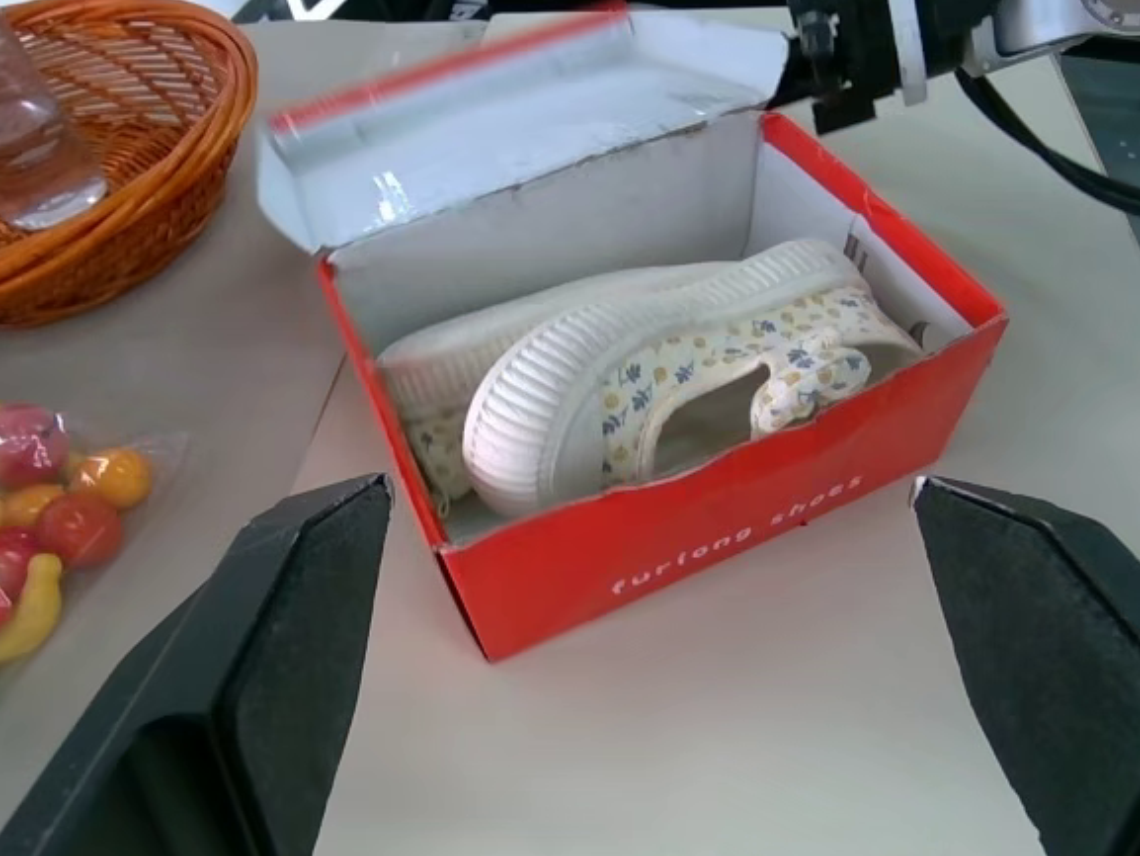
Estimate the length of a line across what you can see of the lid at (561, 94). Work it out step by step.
Actual span ≈ 20.5 cm
Edge pixels: (259, 196), (754, 30)
Span in pixels = √((754 − 259)² + (196 − 30)²) = 522 px
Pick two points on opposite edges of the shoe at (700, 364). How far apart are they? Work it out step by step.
Actual span ≈ 14.6 cm
Edge pixels: (465, 439), (878, 308)
Span in pixels = √((878 − 465)² + (439 − 308)²) = 433 px
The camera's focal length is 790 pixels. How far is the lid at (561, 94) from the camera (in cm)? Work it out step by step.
Distance from the camera = focal length × actual span ÷ span in pixels = 790 × 20.5 ÷ 522 = 31.0 cm
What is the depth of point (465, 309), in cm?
32.6
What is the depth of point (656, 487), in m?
0.222
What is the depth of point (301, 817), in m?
0.071
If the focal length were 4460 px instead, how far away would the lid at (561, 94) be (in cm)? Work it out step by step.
Distance from the camera = focal length × actual span ÷ span in pixels = 4460 × 20.5 ÷ 522 = 175.2 cm
